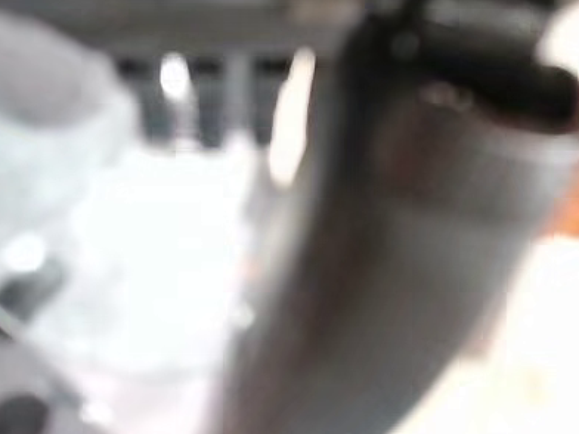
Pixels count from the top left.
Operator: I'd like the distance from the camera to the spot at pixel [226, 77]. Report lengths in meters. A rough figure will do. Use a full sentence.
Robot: The camera is separated from the spot at pixel [226, 77] by 0.11 meters.
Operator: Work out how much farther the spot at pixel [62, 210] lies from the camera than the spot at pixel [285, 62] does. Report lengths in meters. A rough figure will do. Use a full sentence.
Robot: From the viewpoint, the spot at pixel [62, 210] is farther than the spot at pixel [285, 62] by approximately 0.49 meters.
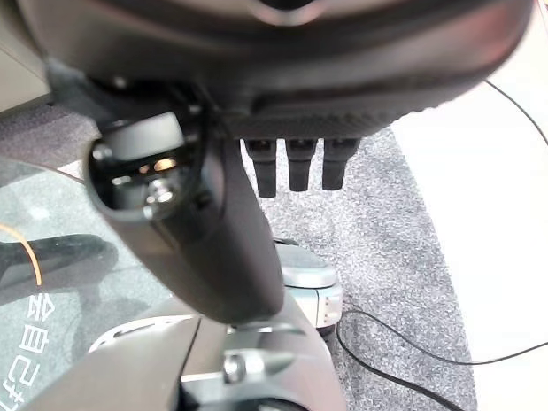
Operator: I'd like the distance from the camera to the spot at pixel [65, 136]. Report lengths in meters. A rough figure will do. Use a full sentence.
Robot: The camera is separated from the spot at pixel [65, 136] by 0.62 meters.
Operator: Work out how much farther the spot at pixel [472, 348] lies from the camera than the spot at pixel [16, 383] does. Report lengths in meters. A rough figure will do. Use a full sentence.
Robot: From the viewpoint, the spot at pixel [472, 348] is farther than the spot at pixel [16, 383] by approximately 0.29 meters.
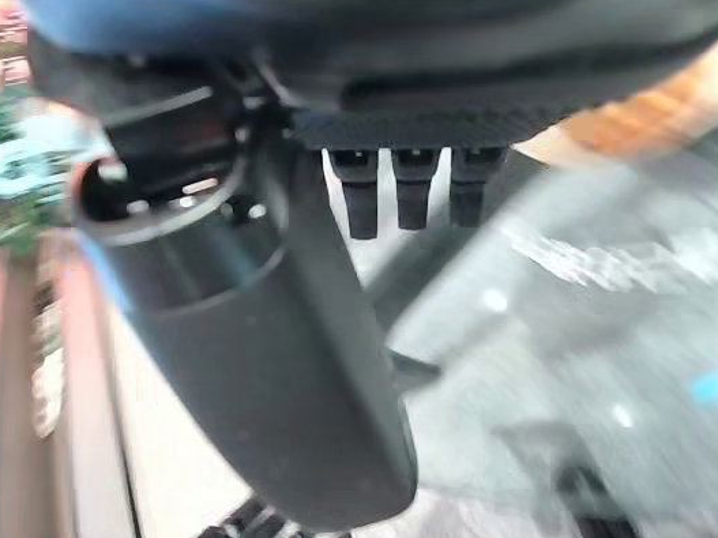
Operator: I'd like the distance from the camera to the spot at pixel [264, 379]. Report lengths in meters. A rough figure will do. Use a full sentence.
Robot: The camera is separated from the spot at pixel [264, 379] by 0.07 meters.
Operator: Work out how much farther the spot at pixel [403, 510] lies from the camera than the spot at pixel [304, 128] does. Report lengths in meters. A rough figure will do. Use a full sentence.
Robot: From the viewpoint, the spot at pixel [403, 510] is farther than the spot at pixel [304, 128] by approximately 0.04 meters.
